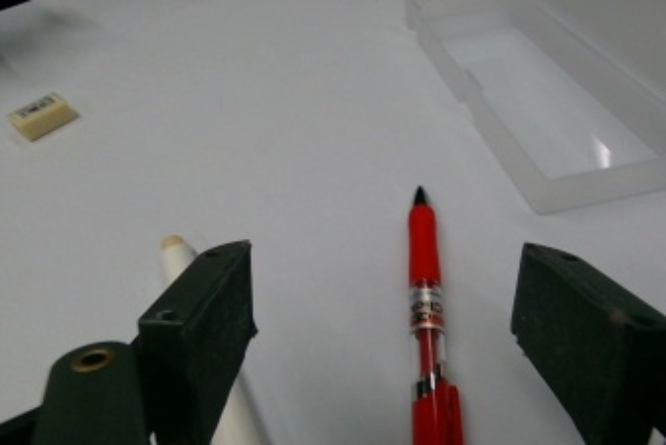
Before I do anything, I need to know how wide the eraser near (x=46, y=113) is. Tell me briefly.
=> 0.9 in wide.
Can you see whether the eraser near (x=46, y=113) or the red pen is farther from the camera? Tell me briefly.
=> The eraser lies farther out.
